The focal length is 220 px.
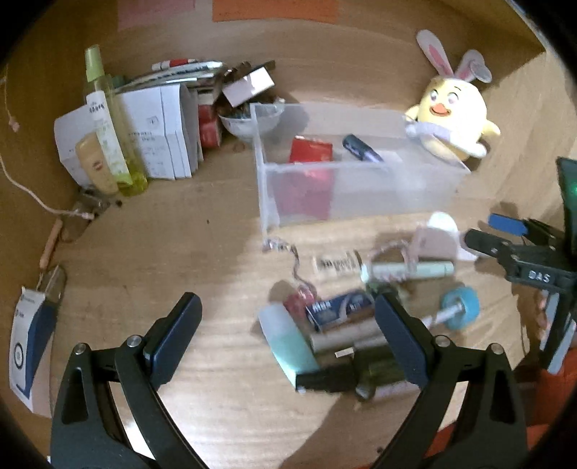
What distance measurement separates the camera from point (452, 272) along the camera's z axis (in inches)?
7.18

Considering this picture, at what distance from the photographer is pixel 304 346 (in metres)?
0.142

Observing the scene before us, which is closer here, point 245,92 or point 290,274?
point 290,274

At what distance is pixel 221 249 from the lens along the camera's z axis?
20.8cm

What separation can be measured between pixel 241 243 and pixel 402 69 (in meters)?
0.456

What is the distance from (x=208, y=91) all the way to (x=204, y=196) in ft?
0.488

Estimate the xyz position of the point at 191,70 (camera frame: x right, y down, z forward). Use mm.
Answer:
(-125, -209, 209)

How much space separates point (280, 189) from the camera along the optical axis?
0.184m

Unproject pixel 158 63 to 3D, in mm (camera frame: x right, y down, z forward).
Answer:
(-223, -293, 247)

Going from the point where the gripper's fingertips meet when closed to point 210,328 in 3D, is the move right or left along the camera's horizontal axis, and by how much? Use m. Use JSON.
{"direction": "left", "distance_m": 0.062}

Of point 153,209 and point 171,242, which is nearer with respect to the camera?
point 171,242

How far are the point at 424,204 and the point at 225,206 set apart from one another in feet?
0.807

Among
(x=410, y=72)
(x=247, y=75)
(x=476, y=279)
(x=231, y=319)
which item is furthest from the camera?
(x=410, y=72)

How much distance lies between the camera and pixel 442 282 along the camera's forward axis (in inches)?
7.43

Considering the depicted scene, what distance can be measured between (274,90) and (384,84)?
0.226m

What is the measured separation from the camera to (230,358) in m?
0.145

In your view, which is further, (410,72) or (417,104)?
(417,104)

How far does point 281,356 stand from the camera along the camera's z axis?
0.136 m

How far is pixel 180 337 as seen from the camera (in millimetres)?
78

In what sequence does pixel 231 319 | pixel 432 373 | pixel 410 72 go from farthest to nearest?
pixel 410 72
pixel 231 319
pixel 432 373

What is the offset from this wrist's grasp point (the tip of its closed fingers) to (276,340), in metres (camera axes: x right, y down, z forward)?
(-0.008, 0.041, 0.013)

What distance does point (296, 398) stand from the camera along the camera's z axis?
127 millimetres

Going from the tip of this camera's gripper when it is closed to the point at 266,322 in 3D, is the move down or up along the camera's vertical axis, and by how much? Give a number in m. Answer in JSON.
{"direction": "down", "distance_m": 0.031}

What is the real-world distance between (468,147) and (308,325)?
0.378 meters

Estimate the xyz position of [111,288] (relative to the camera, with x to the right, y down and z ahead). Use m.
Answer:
(-0.182, 0.057, 0.169)

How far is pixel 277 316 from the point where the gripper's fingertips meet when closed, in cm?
3.7

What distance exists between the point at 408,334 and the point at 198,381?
148 millimetres
